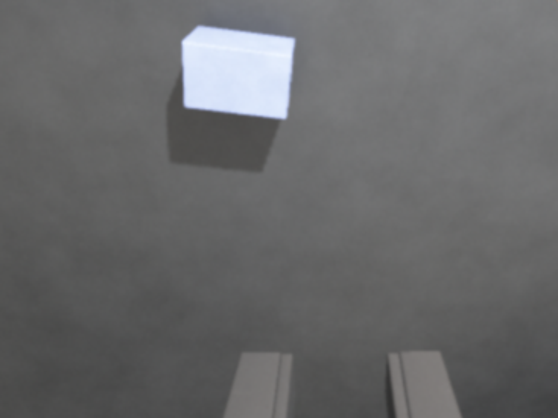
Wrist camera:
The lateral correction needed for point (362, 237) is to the right.
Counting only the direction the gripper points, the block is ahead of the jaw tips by 26 centimeters.
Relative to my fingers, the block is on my left.
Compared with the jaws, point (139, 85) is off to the left.
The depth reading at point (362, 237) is 47 centimeters.
